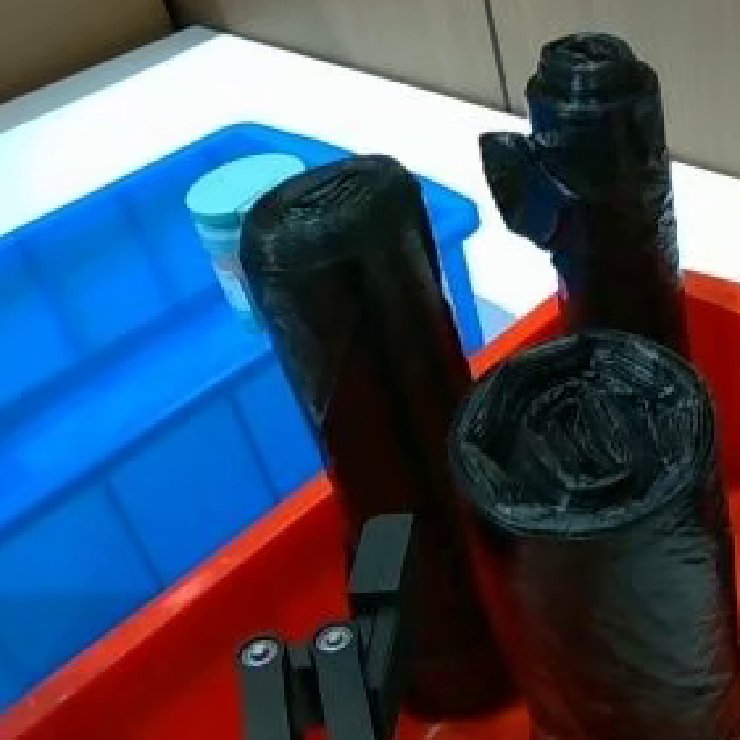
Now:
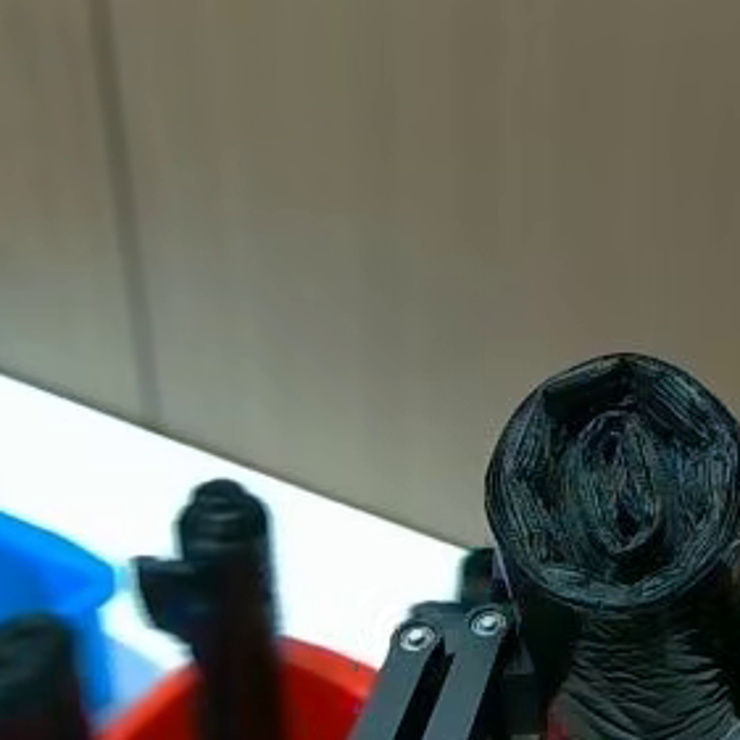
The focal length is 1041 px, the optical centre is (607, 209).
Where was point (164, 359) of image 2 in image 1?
[513, 26]
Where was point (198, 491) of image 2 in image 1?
[554, 46]
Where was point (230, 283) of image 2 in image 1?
out of view
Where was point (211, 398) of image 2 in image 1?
hidden
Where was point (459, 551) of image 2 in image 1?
out of view
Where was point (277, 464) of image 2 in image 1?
hidden
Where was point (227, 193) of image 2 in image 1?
out of view
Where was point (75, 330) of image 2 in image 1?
[420, 8]
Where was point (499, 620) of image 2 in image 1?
on the gripper
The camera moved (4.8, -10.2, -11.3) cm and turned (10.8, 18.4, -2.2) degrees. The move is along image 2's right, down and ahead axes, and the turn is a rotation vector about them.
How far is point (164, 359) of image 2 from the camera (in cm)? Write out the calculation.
Same point in image 1: (513, 26)
Lens distortion: small
Corrected for the turn = (513, 26) rotated by (-10.8, -18.4, 2.2) degrees = (161, 208)
Shift in y = 208 - 359 = -151 px
Pixels from centre = 208 - 209 = -1 px
Depth = (focal length * move down - pixels from centre * move ahead) / shift = (1041 * (-10.2) - (-1) * (-11.3)) / (-151) = (-10618.2 - 11.3) / (-151) = -10629.5 / (-151) = 70.4 cm
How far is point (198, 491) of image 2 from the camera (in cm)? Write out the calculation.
Same point in image 1: (554, 46)
Lens distortion: small
Corrected for the turn = (554, 46) rotated by (-10.8, -18.4, 2.2) degrees = (206, 232)
Shift in y = 232 - 491 = -259 px
Pixels from centre = 232 - 209 = 23 px
Depth = (focal length * move down - pixels from centre * move ahead) / shift = (1041 * (-10.2) - 23 * (-11.3)) / (-259) = (-10618.2 - (-259.9)) / (-259) = -10358.3 / (-259) = 40.0 cm
